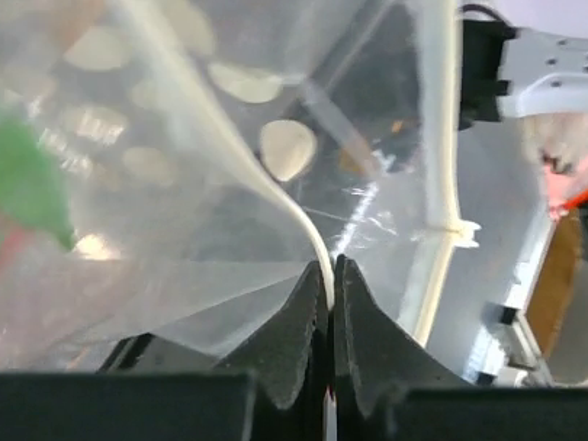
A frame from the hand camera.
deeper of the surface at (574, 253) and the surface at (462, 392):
surface at (574, 253)
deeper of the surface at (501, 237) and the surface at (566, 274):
surface at (566, 274)
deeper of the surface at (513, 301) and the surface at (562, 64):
surface at (513, 301)
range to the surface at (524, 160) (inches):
34.8
